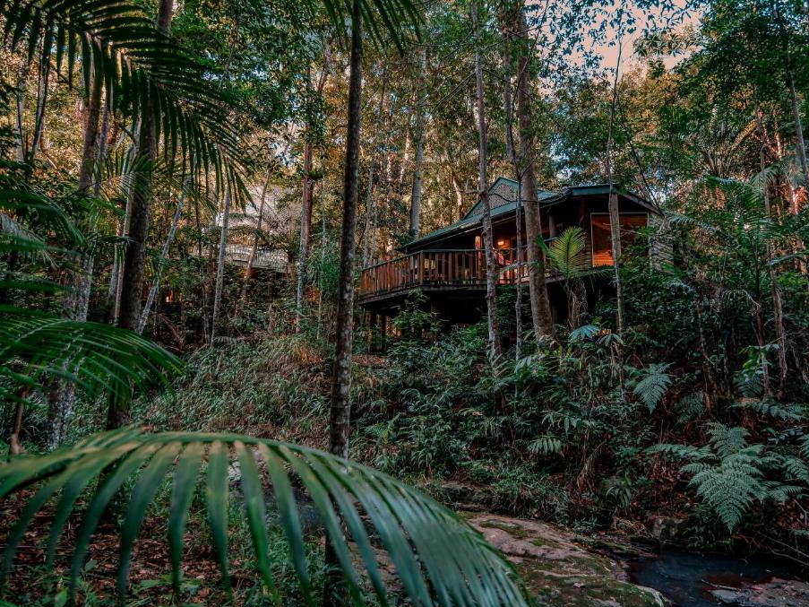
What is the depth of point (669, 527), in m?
4.48
